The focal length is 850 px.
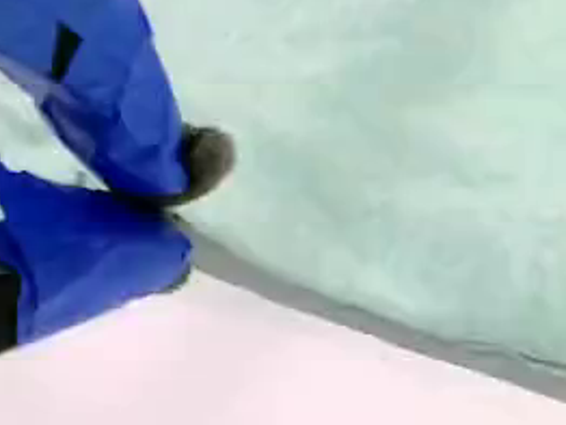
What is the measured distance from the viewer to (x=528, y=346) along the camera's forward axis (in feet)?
0.474

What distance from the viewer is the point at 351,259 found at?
6.44 inches

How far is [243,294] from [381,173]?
3.6cm

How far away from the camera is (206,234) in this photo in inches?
6.98

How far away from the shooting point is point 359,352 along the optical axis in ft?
0.512

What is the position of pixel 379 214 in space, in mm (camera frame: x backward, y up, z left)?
(-165, -1, -18)

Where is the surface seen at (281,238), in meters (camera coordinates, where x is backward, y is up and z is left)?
(-0.170, -0.005, 0.000)

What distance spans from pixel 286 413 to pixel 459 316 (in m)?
0.036

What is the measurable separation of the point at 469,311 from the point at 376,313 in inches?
0.68

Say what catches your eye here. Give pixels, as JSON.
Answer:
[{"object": "pale green tshirt", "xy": [554, 57]}]

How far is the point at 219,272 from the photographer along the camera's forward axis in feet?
0.578

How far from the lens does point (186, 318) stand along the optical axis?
17.1 centimetres

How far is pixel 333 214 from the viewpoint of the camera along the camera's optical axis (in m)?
0.168

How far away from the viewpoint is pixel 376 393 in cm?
15.1
